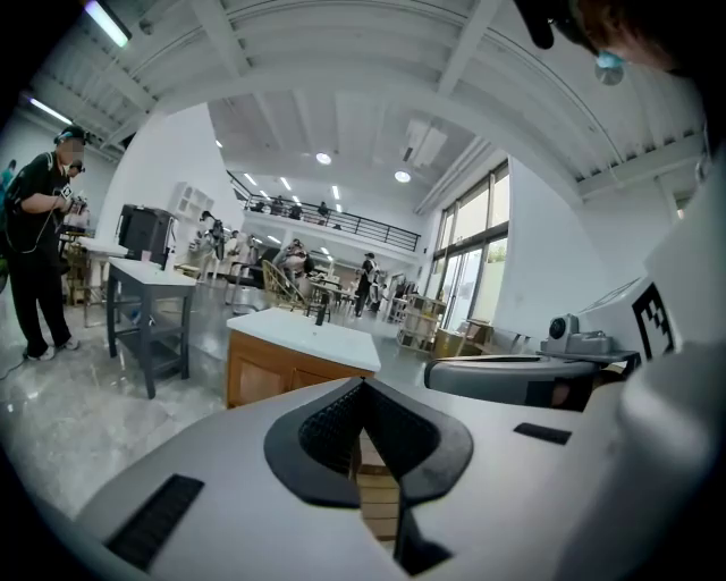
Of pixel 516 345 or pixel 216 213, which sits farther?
pixel 216 213

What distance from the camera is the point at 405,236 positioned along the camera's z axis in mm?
6275

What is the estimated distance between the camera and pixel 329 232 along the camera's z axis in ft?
20.210

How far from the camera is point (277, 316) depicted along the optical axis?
84.7 centimetres

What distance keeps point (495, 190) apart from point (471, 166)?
0.940 meters

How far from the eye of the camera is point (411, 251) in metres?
6.179

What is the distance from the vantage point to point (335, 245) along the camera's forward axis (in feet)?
20.431

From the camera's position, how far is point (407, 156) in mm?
3978

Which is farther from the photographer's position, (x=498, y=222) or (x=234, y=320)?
(x=498, y=222)

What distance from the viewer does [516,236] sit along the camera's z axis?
2064mm

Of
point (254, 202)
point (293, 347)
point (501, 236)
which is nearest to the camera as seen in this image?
point (293, 347)

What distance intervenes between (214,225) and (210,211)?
2.498 feet

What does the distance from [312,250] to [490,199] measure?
581.7cm

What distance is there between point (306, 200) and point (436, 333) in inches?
252.83

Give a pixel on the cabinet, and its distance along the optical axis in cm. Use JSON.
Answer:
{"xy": [272, 372], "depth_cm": 57.8}

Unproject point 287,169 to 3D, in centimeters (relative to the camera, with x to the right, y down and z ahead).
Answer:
(-250.3, -419.5, 484.6)

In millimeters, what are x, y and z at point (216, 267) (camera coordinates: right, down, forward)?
(-3388, -589, 3285)

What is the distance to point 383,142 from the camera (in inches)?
158.05
